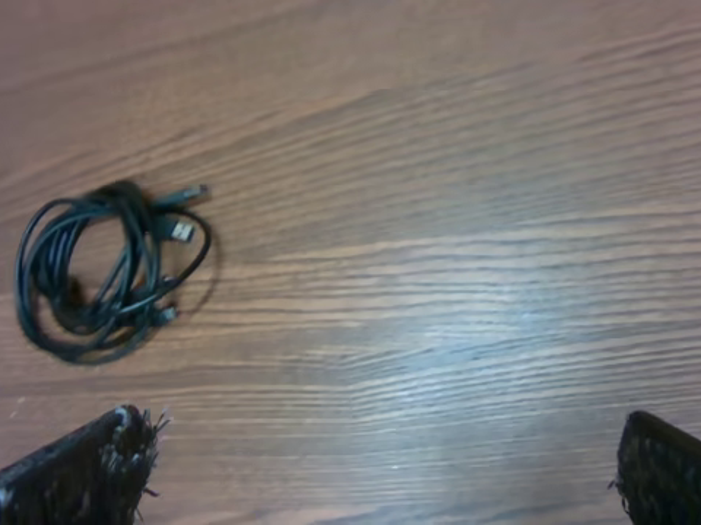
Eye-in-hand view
**Question:** Is pixel column 568, row 481 nearer to the point the photo was taken from than pixel column 275, row 143?
**Answer:** yes

**Question:** Is pixel column 145, row 234 nearer to the point the photo was taken from than pixel column 355, row 379?
**Answer:** no

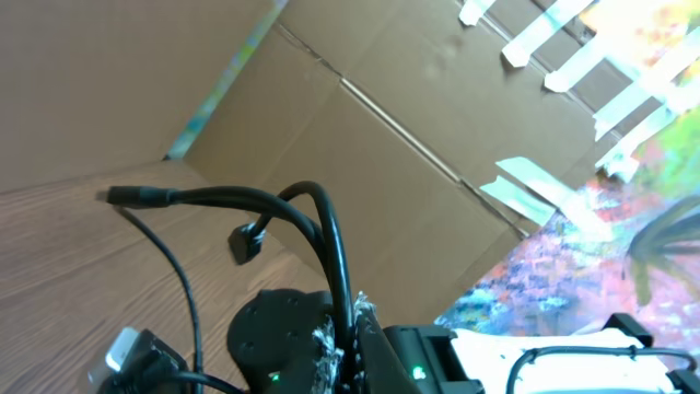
**Question:** Is pixel column 19, row 371 nearer to the point the photo was taken from than pixel column 76, row 189?
**Answer:** yes

**Question:** Is pixel column 477, row 172 nearer to the point the photo was taken from than pixel column 143, row 361?
**Answer:** no

